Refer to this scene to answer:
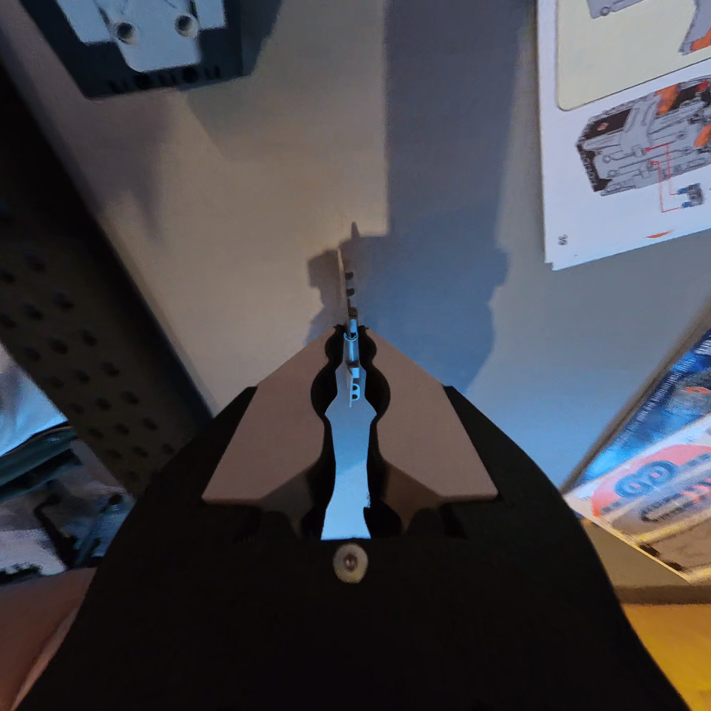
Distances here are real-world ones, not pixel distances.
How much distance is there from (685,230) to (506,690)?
0.580 feet

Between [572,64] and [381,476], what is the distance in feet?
0.513

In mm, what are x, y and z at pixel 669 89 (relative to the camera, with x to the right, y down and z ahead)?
(113, -96, 107)

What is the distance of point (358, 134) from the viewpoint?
0.421ft

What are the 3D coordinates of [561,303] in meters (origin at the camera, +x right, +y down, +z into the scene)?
(0.101, -0.025, 0.147)

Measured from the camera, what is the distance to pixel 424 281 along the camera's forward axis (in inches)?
5.97

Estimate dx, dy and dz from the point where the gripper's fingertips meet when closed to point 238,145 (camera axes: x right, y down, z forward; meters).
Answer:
(-0.052, -0.083, -0.017)

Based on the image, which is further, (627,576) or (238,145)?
(627,576)

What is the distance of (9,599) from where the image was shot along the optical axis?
0.218m

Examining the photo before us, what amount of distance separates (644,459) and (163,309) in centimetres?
30.1

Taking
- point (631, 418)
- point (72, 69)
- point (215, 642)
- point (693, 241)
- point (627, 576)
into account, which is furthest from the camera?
point (627, 576)

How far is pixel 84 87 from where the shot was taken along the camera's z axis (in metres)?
0.101

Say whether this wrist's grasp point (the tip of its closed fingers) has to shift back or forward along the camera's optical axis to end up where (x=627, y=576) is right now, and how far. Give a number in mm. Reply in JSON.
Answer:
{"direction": "forward", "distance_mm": 76}

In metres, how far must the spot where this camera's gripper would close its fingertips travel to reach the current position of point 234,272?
0.073

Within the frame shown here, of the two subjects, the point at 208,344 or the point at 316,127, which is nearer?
the point at 316,127

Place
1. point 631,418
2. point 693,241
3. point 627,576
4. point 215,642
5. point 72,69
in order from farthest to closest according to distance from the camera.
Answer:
point 627,576 → point 631,418 → point 693,241 → point 72,69 → point 215,642

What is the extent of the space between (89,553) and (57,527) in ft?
0.894

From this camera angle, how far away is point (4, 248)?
15.4 cm

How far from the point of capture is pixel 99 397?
19.2 centimetres

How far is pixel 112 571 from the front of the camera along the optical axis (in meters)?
0.053

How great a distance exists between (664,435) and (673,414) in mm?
15

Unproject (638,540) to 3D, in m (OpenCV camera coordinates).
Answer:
(0.197, 0.129, 0.207)

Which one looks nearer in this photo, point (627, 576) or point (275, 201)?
point (275, 201)

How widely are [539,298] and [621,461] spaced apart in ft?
0.395

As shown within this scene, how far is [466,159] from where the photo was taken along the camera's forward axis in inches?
4.98

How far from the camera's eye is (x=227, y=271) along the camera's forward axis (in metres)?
0.165

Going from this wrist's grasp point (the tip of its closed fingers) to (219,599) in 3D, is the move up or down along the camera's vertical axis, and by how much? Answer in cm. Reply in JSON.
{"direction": "down", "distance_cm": 5.1}
